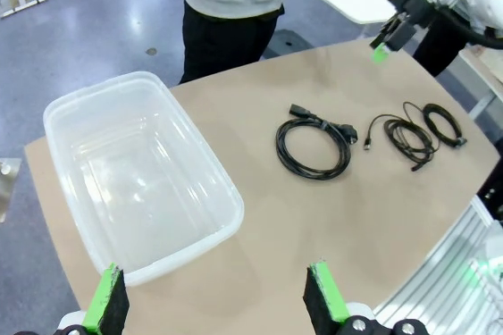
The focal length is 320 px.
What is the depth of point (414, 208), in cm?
60.7
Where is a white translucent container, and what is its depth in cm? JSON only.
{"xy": [152, 198], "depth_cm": 53.4}
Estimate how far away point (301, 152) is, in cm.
64.0
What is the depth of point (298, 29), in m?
2.368
